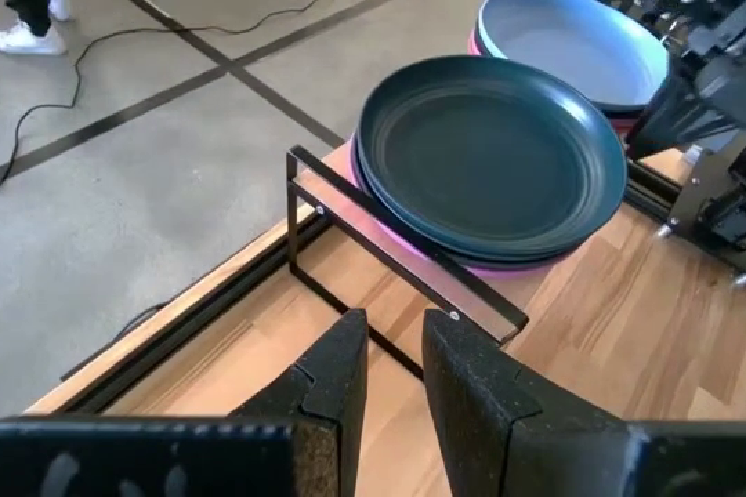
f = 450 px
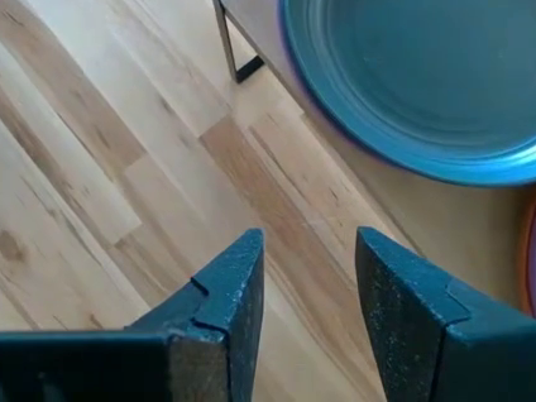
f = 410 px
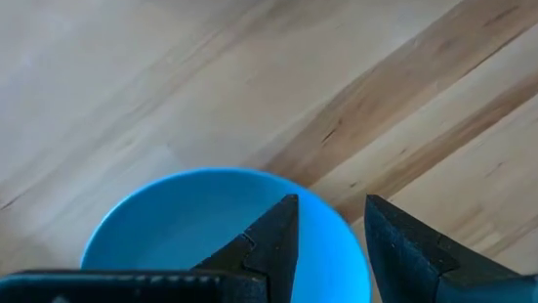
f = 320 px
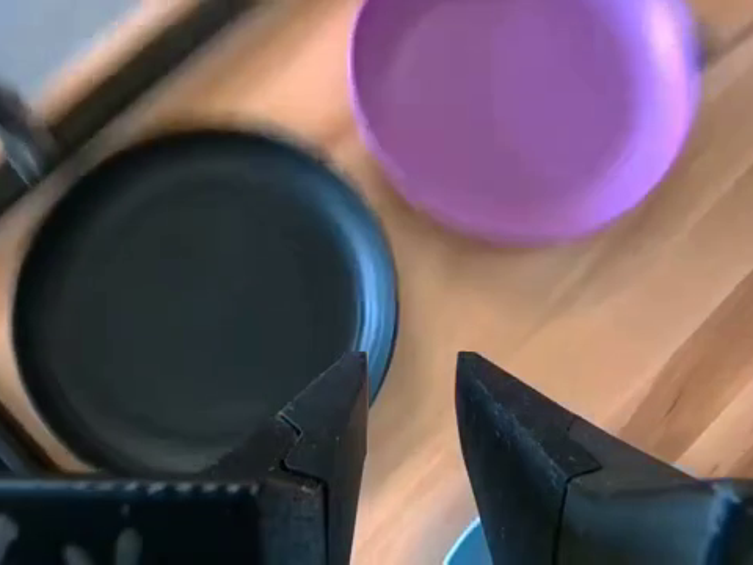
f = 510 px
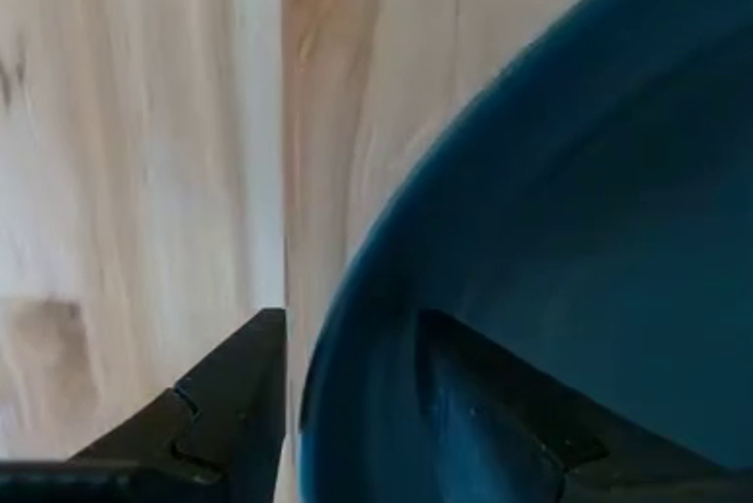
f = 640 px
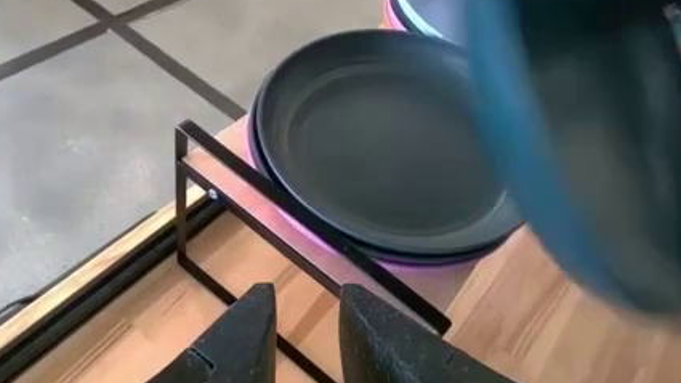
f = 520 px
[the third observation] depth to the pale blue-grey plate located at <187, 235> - 22.7 centimeters
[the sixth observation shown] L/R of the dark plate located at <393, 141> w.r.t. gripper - right
